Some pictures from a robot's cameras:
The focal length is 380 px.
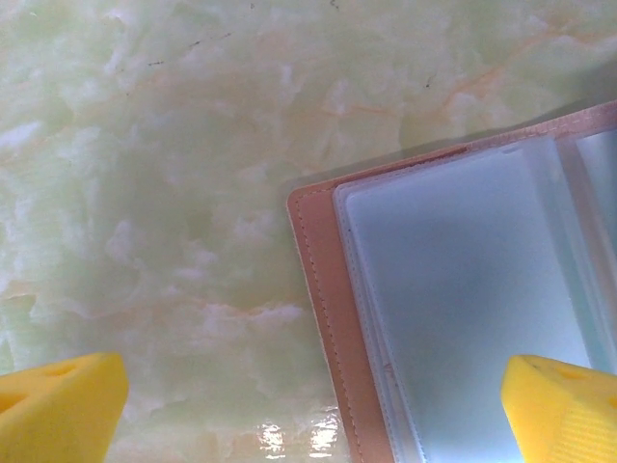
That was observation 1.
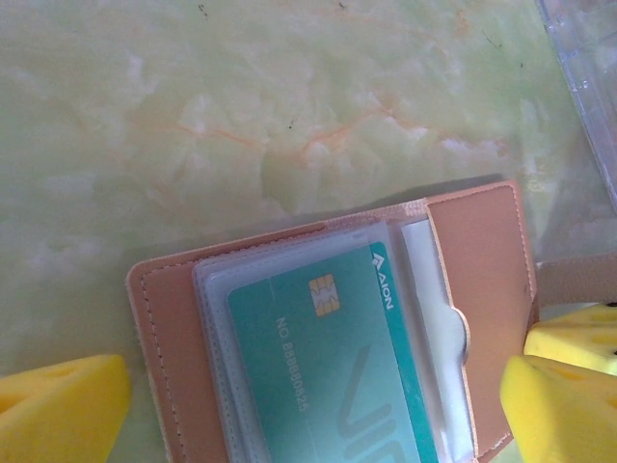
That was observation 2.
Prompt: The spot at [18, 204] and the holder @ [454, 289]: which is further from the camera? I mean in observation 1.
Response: spot at [18, 204]

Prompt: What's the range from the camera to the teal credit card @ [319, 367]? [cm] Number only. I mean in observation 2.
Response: 10.9

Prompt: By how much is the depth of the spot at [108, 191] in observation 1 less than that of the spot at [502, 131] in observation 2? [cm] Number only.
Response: 3.7

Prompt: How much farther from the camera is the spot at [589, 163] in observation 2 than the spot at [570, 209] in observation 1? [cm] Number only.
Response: 10.5

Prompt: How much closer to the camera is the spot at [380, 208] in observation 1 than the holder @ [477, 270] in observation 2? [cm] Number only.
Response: 3.2

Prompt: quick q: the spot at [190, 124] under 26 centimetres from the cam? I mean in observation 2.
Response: yes

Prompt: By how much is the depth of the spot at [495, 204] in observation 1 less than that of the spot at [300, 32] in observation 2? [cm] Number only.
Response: 2.2

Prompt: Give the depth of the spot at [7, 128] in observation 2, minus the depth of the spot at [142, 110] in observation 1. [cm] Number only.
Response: -5.0

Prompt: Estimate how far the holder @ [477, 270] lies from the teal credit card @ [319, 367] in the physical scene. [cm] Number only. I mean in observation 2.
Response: 7.9

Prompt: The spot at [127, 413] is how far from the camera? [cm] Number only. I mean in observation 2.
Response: 9.5

